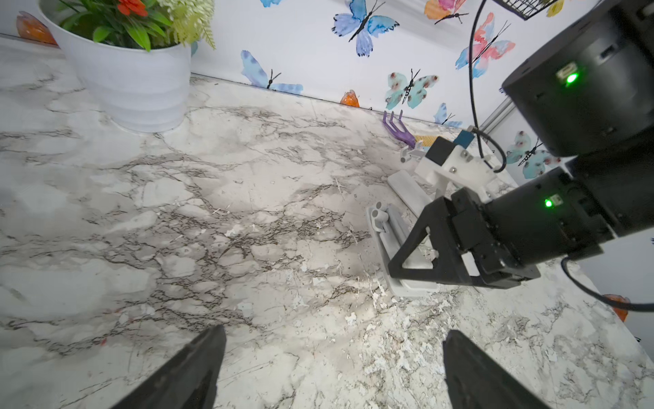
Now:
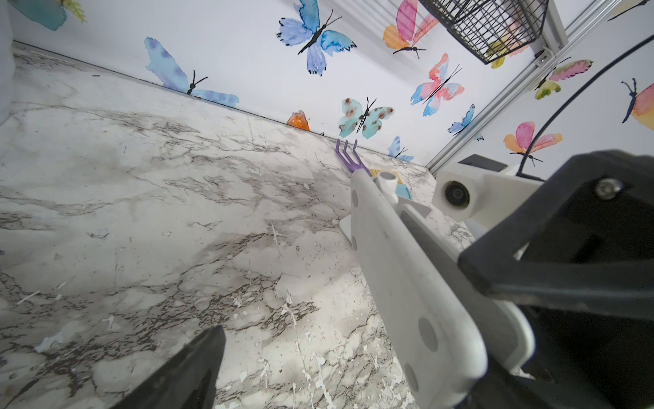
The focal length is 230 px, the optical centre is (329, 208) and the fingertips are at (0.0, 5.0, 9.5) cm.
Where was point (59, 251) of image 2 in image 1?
[223, 189]
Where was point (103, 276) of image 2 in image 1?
[245, 204]
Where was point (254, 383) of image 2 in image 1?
[333, 271]
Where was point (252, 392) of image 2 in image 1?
[332, 275]
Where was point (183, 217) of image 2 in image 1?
[280, 173]
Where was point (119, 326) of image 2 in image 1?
[258, 230]
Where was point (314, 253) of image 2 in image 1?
[368, 200]
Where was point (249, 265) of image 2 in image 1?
[323, 204]
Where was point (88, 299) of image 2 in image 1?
[241, 214]
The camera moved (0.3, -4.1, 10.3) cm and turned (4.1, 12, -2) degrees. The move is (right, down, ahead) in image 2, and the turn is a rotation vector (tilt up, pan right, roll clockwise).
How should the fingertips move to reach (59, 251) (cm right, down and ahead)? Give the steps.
In image 1: (223, 189)
Lens distortion: small
Corrected for the turn = (223, 189) rotated by (-4.1, -12, 2) degrees = (159, 199)
Disparity in x = 159 - 59 = 100 px
Pixels from centre = 159 - 329 = -170 px
Depth = (focal length * move right - pixels from centre * move ahead) / disparity = (230 * 0.3 - (-170) * 10.3) / 100 = (69 - (-1751)) / 100 = 1820 / 100 = 18.2 cm
Right of the camera ≈ -21.6 cm
Down from the camera ≈ 3.2 cm
Offset = (right, down, depth) - fingertips = (-21.6, 3.2, 18.2) - (0.0, 5.0, 9.5) = (-21.6, -1.8, 8.7) cm
Between the fingers? no
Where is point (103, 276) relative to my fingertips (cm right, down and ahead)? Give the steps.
In image 1: (245, 204)
Lens distortion: small
Corrected for the turn = (245, 204) rotated by (-4.1, -12, 2) degrees = (185, 217)
Disparity in x = 185 - 103 = 82 px
Pixels from centre = 185 - 329 = -144 px
Depth = (focal length * move right - pixels from centre * move ahead) / disparity = (230 * 0.3 - (-144) * 10.3) / 82 = (69 - (-1483.2)) / 82 = 1552.2 / 82 = 18.9 cm
Right of the camera ≈ -18.7 cm
Down from the camera ≈ 5.3 cm
Offset = (right, down, depth) - fingertips = (-18.7, 5.3, 18.9) - (0.0, 5.0, 9.5) = (-18.7, 0.3, 9.4) cm
Between the fingers? no
